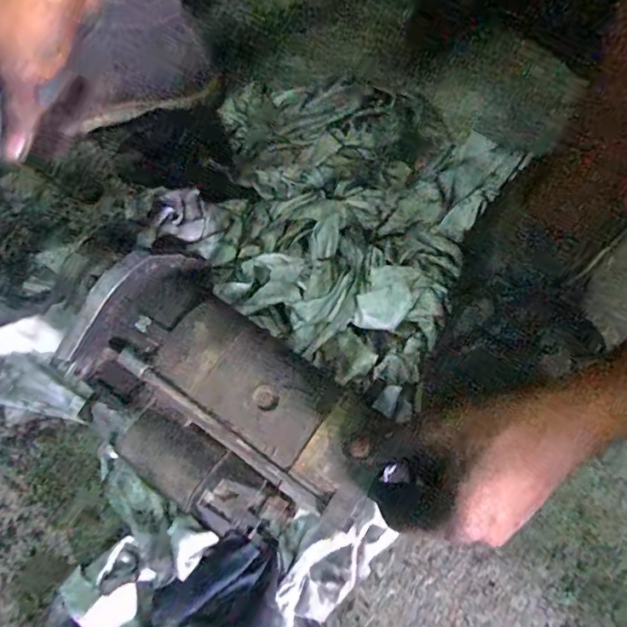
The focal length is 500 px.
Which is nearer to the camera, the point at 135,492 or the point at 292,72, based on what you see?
the point at 135,492

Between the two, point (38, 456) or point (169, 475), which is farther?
point (38, 456)

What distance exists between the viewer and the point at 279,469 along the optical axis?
0.347m

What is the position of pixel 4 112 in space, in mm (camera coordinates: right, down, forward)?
(-207, -134, 336)

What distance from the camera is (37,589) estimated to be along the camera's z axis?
393mm

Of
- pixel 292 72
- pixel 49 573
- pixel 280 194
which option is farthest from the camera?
pixel 292 72

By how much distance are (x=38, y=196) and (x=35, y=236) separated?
0.149 ft

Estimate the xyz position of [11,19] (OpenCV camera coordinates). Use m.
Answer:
(-0.175, -0.171, 0.291)

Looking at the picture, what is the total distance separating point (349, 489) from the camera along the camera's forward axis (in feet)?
1.104

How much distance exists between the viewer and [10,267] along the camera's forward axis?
0.501 metres

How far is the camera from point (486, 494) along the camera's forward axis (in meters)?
0.269

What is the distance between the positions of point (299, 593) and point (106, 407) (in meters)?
0.201

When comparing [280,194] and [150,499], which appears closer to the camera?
[150,499]

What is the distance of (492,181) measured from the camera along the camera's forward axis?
0.535 m

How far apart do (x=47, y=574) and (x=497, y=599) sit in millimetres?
355

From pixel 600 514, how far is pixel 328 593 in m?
0.233

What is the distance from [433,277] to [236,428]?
0.705 ft

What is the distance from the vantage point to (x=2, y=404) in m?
0.451

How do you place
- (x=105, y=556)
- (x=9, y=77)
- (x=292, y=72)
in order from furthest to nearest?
(x=292, y=72) → (x=105, y=556) → (x=9, y=77)

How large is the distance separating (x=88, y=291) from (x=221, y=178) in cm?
22.8

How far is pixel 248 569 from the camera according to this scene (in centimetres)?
36.3

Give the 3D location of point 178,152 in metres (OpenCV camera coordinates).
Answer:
(-0.150, -0.180, 0.559)

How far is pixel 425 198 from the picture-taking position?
51.2 centimetres
